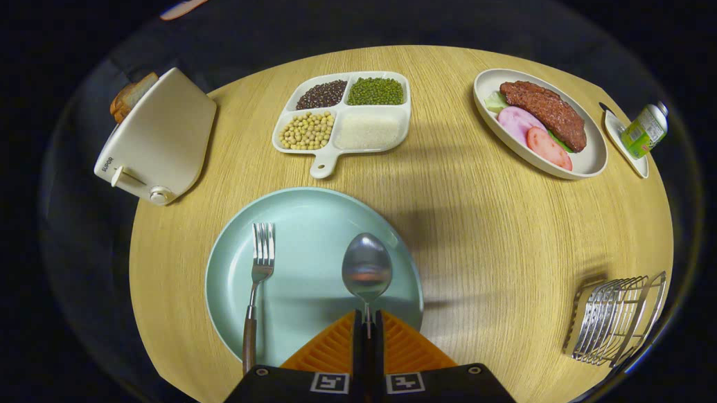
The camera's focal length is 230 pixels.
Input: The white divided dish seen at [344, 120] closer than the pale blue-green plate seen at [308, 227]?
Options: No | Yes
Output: No
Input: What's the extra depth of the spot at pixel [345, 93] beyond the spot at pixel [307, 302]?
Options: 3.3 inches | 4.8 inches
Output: 3.3 inches
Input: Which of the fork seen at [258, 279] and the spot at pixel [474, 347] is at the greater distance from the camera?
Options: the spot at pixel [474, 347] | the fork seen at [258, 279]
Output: the fork seen at [258, 279]
